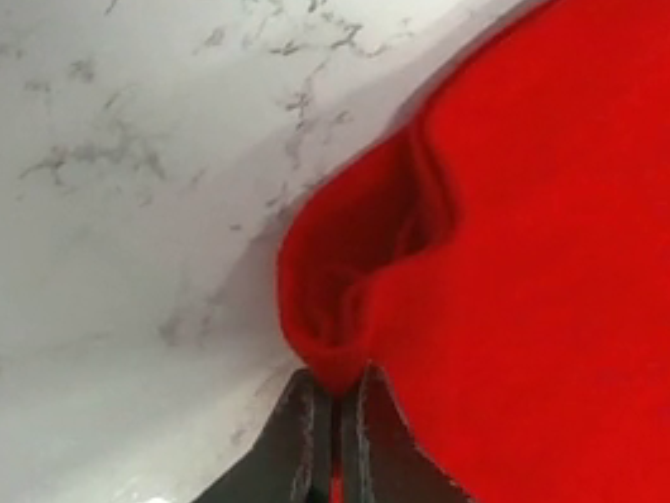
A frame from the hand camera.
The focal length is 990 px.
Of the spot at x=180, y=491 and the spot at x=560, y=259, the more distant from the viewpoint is the spot at x=560, y=259.
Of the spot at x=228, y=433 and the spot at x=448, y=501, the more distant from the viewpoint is the spot at x=228, y=433.
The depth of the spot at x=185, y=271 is 146 mm.
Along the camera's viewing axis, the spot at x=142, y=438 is 150 mm out.
